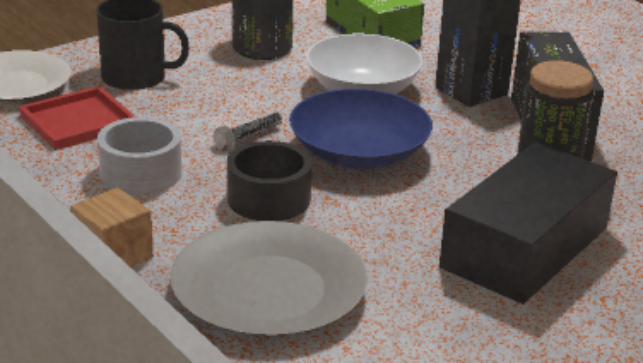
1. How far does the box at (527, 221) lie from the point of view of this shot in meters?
1.21 m
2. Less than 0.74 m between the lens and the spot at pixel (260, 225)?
No
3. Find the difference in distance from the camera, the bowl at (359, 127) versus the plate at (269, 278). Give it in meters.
0.28 m
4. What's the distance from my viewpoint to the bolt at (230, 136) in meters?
1.45 m
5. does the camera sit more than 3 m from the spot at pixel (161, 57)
No
